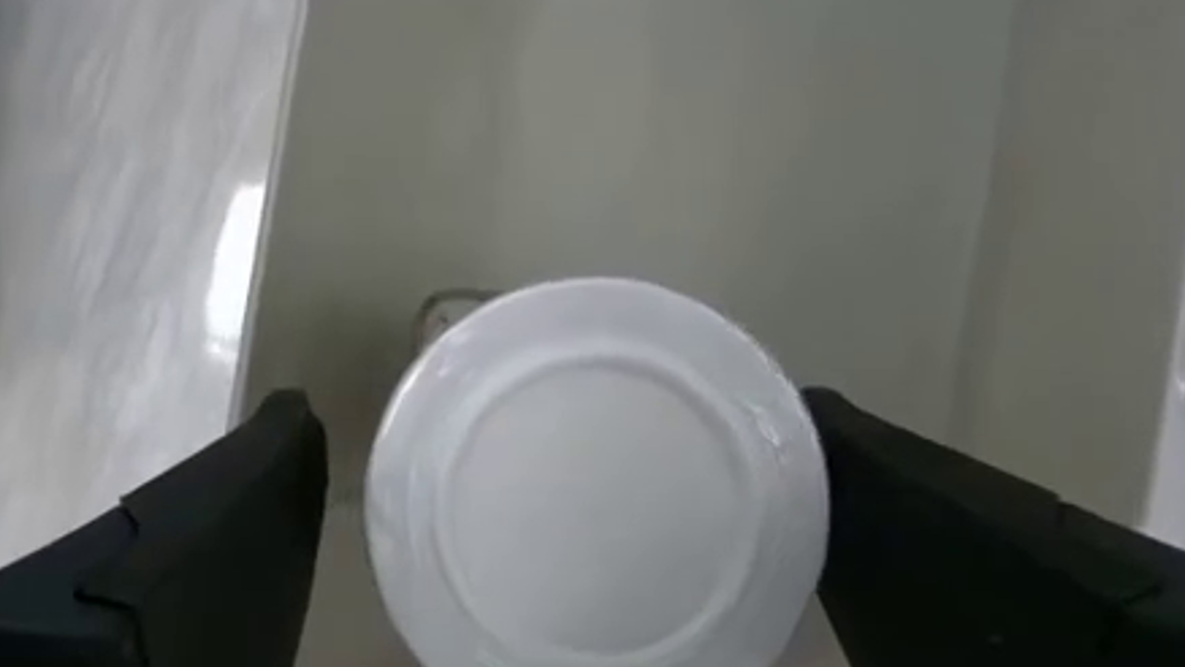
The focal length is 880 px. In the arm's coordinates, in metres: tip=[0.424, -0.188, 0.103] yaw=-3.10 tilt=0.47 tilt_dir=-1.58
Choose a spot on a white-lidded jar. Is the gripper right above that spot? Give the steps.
White-lidded jar: pixel (597, 500)
Spot straight below the gripper: (552, 441)
Error right in the image ~ 0.000 m
Error up in the image ~ -0.004 m
Image right, in the arm's axes = (cos(yaw), sin(yaw)) = (cos(-3.10), sin(-3.10)) = (-0.999, -0.042)
Image up, in the arm's axes = (-sin(yaw), cos(yaw)) = (0.042, -0.999)
Move = error right * image right + error up * image up = 0.000 * (-0.999, -0.042) + (-0.004) * (0.042, -0.999) = (0.000, 0.004) m
New position = tip + move = (0.424, -0.188) + (0.000, 0.004) = (0.424, -0.184) m
Distance to move = sqrt(0.000**2 + 0.004**2) = 0.004 m
Lined up (within 0.02 m)? 0.004 < 0.02, so yes
